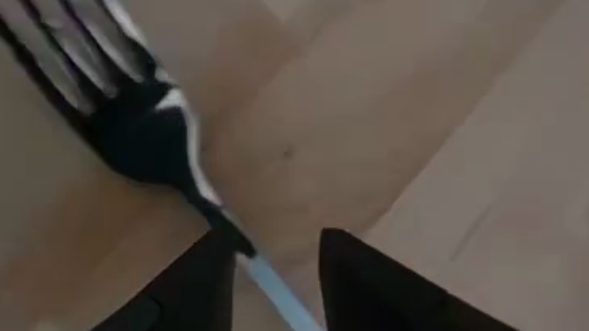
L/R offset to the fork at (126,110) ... 32 mm left.
